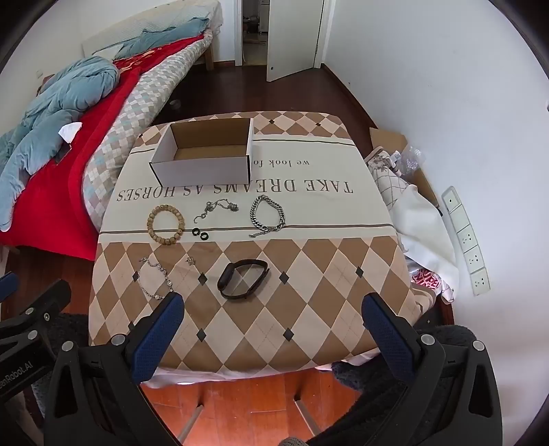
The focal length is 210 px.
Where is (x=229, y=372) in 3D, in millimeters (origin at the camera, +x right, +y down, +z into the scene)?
(-61, 193, 243)

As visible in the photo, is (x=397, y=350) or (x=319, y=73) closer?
(x=397, y=350)

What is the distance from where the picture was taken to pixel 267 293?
296mm

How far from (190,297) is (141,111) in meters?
0.653

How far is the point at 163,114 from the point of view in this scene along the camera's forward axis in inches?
49.60

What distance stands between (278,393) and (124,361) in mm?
720

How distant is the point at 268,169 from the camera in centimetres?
40.6

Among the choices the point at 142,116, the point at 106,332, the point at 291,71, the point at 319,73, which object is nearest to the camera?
the point at 106,332

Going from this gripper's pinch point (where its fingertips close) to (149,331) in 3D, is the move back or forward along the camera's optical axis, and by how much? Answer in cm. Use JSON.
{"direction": "back", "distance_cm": 6.0}

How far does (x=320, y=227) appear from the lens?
0.350 metres

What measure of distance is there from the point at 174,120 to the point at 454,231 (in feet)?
5.678

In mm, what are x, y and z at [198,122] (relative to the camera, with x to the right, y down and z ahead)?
(-153, -228, 375)

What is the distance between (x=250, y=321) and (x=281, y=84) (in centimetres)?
188.2

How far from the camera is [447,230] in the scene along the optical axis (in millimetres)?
680

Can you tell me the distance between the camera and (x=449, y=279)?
0.541m

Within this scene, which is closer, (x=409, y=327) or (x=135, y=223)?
(x=409, y=327)

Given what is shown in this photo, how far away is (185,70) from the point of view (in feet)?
2.732

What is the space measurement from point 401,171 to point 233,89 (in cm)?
143.3

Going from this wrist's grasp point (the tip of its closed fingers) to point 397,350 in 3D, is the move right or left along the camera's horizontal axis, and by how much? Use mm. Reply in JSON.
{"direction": "right", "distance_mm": 49}

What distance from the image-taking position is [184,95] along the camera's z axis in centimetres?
140.8

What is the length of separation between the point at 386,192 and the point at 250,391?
2.901 ft

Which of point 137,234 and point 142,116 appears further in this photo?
point 142,116

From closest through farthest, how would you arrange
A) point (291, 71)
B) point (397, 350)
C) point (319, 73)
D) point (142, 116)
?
point (397, 350), point (142, 116), point (291, 71), point (319, 73)

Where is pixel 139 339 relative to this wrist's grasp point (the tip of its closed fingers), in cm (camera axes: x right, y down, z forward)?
(-5.4, 0.5, -6.6)

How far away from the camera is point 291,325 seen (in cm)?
27.5

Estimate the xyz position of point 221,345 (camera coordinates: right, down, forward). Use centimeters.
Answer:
(-7.0, 15.4, 25.6)

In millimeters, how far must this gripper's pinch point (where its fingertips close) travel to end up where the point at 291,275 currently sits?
185
